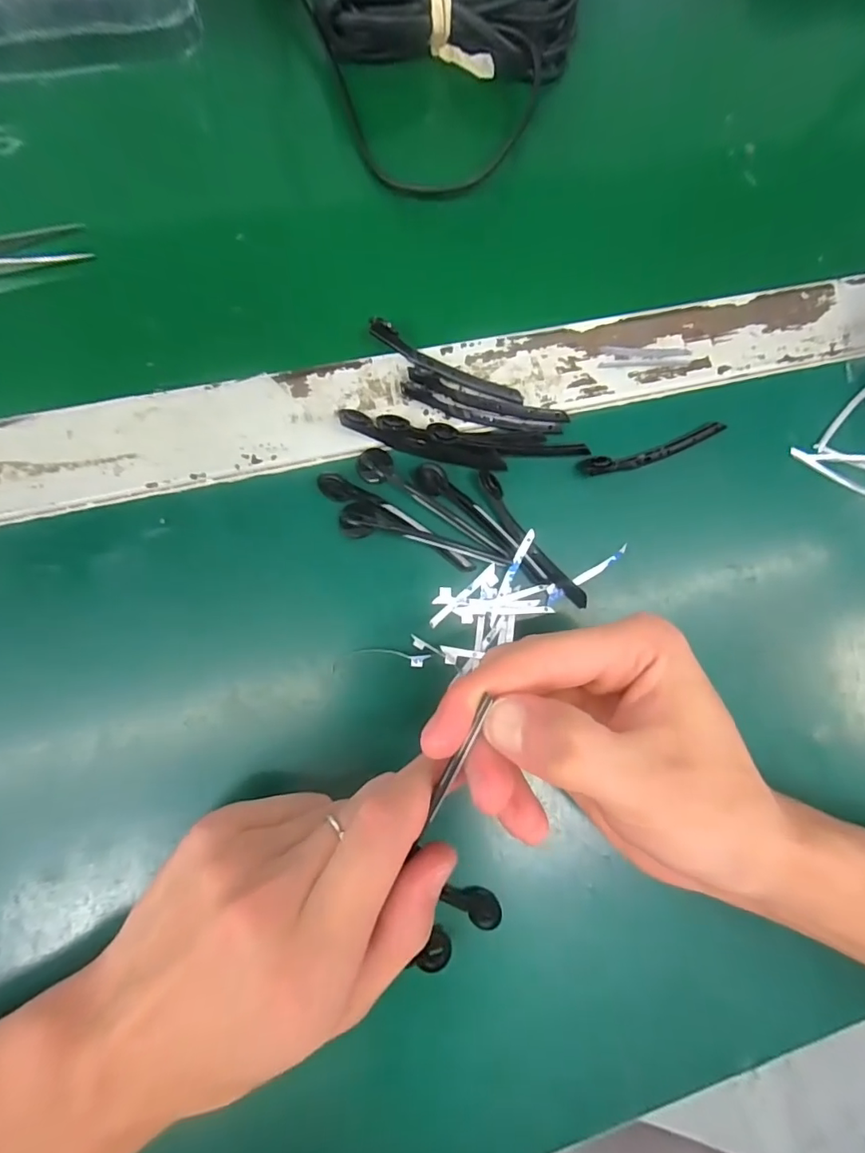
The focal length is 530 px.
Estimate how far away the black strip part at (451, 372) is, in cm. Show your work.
Endpoints: (368, 325), (520, 405)
Physical span: about 7.5 cm
Span in pixels = sqrt((520 - 368)^2 + (405 - 325)^2) = 172 px
Distance from the camera = focal length * physical span / span in pixels = 530 * 7.5 / 172 = 23.1 cm
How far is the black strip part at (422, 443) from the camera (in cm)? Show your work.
Endpoints: (339, 420), (506, 466)
Physical span: about 7.4 cm
Span in pixels = sqrt((506 - 339)^2 + (466 - 420)^2) = 173 px
Distance from the camera = focal length * physical span / span in pixels = 530 * 7.4 / 173 = 22.7 cm
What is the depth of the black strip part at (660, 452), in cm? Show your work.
Endpoints: (578, 472), (725, 429)
Physical span: about 7.0 cm
Span in pixels = sqrt((725 - 578)^2 + (472 - 429)^2) = 153 px
Distance from the camera = focal length * physical span / span in pixels = 530 * 7.0 / 153 = 24.2 cm
